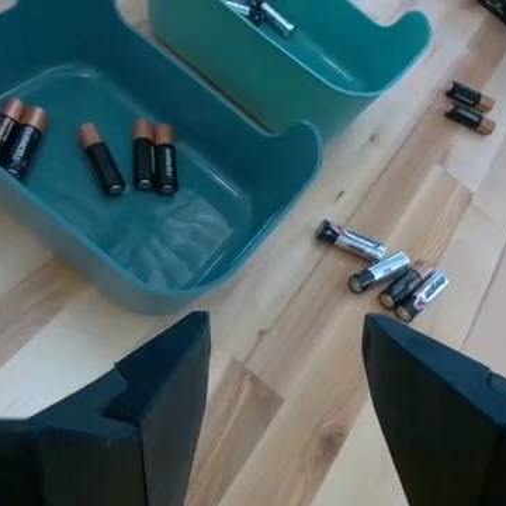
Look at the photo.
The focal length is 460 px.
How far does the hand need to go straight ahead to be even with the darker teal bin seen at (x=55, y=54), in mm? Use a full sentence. The gripper's remaining advance to be level with the darker teal bin seen at (x=55, y=54) is 232 mm.
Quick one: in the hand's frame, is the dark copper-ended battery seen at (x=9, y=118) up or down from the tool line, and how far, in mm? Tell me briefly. The gripper should go 42 mm up.
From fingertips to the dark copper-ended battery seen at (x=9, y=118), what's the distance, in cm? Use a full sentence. The distance separating the dark copper-ended battery seen at (x=9, y=118) from the fingertips is 24.8 cm.
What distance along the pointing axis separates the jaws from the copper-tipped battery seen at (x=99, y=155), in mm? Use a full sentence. The remaining forward travel before the fingers are even with the copper-tipped battery seen at (x=99, y=155) is 189 mm.
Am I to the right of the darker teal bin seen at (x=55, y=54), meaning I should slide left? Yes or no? Yes.
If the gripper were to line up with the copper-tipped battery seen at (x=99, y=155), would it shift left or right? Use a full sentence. To center on the copper-tipped battery seen at (x=99, y=155), the arm must translate left.
